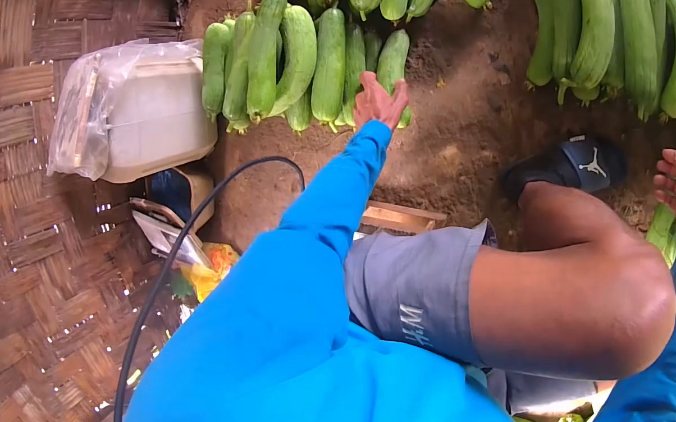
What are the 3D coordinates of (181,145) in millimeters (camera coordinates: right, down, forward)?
(-398, -154, 790)

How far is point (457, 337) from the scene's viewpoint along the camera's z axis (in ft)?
0.889

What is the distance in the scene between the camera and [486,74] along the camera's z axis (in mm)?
579

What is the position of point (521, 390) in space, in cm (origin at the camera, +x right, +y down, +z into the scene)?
(23.1, 24.6, 36.5)

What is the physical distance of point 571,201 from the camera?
281 millimetres

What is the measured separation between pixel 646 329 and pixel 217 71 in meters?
0.849

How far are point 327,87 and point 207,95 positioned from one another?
329 millimetres

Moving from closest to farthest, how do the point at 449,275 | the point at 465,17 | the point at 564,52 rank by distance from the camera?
the point at 449,275, the point at 564,52, the point at 465,17

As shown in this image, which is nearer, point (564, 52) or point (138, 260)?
point (564, 52)

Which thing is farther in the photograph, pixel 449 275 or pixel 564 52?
pixel 564 52

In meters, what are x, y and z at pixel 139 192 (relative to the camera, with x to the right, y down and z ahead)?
(-0.658, -0.050, 0.999)

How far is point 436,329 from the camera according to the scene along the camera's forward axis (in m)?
0.292

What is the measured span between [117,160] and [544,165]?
86.1cm

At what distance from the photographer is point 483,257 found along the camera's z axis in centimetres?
29.5

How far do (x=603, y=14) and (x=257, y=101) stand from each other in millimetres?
586

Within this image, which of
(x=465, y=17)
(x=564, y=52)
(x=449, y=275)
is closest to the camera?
(x=449, y=275)

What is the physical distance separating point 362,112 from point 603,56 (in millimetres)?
411

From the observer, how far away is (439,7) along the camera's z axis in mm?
574

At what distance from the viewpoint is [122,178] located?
2.224 feet

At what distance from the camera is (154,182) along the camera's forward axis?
976mm

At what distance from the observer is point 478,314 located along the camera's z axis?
0.257 meters

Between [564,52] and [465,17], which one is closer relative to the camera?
[564,52]

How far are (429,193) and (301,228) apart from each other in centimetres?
41.3
